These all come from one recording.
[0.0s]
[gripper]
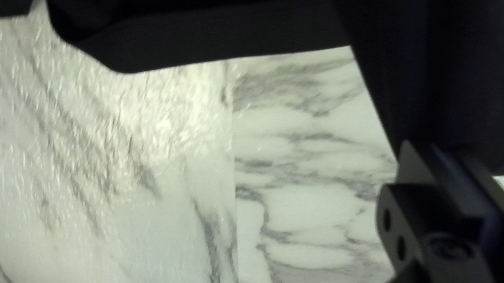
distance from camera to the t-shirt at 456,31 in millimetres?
The camera is 150 millimeters from the t-shirt at 456,31.

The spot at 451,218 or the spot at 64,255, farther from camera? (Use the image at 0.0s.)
Probably the spot at 64,255.

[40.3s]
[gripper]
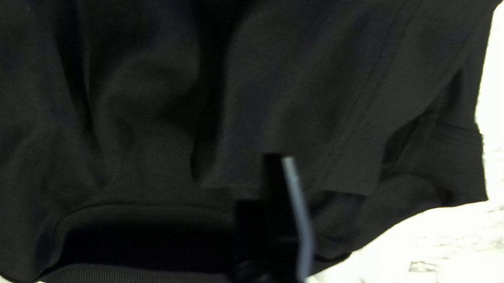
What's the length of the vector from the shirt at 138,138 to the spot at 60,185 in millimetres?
Approximately 42 millimeters.

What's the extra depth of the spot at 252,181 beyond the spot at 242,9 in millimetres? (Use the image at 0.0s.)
That's about 57 millimeters.

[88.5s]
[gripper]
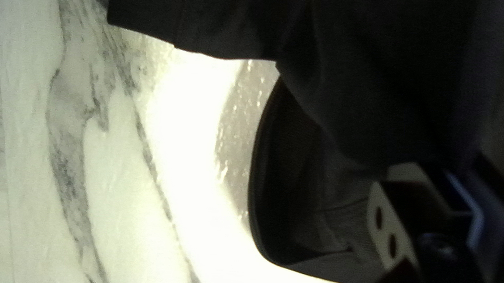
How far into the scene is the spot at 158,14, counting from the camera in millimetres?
Roughly 219 millimeters.

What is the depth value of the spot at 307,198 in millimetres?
Somewhere near 231 millimeters.

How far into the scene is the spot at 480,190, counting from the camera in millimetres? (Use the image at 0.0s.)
127 millimeters.

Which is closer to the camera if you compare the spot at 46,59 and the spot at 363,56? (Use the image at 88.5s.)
The spot at 363,56 is the nearer one.

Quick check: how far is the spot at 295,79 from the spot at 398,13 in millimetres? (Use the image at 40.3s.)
Roughly 49 millimeters.

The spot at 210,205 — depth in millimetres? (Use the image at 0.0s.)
The camera is 349 millimeters from the spot at 210,205.

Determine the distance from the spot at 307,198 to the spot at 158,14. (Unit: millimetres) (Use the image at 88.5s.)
I get 98 millimeters.

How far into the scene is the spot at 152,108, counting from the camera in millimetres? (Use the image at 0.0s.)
It's 329 millimeters away.

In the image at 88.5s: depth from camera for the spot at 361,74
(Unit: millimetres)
Looks like 177 millimeters.

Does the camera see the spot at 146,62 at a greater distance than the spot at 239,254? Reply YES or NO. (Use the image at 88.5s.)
NO

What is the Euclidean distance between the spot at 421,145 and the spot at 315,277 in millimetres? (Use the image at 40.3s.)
Straight line: 108 millimeters.

